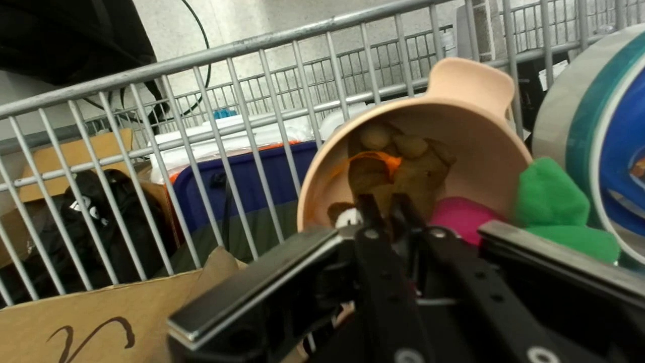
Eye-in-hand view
Looking at the spot at (213, 262) and the spot at (292, 129), what sits nearer the lens is the spot at (213, 262).
Comparing the spot at (599, 145) with the spot at (282, 285), the object at greater depth is the spot at (599, 145).
When the spot at (341, 135) and the spot at (511, 25) are compared by camera distance, the farther is the spot at (511, 25).
From the viewpoint of this photo, the spot at (539, 239) is 12.0 cm away.
The distance from the spot at (511, 25) to the spot at (539, 239) is 13.9 cm.
